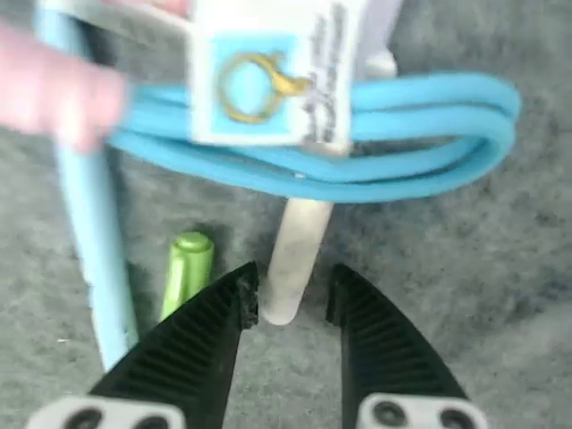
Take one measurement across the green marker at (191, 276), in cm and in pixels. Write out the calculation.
True size ~ 1.2 cm
Endpoints: (167, 273), (209, 279)
Size in the image = sqrt((209 - 167)**2 + (279 - 273)**2) = 42 px
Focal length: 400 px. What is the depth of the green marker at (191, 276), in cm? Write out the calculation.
Distance from the camera = focal length * true size / size in the image = 400 * 1.2 / 42 = 11.4 cm
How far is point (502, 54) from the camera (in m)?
0.107
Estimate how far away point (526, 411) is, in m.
0.144
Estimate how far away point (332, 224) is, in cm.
12.1
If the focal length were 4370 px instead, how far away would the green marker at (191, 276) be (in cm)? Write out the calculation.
Distance from the camera = focal length * true size / size in the image = 4370 * 1.2 / 42 = 124.9 cm
